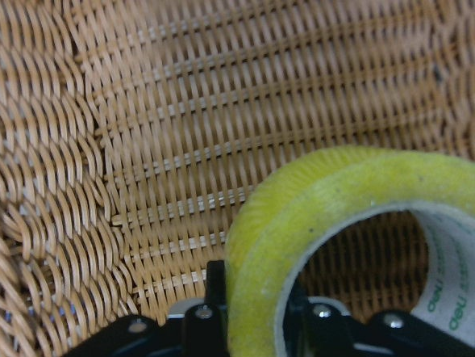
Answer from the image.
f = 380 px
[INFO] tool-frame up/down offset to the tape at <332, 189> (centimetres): 4.8 up
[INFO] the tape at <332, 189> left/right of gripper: right
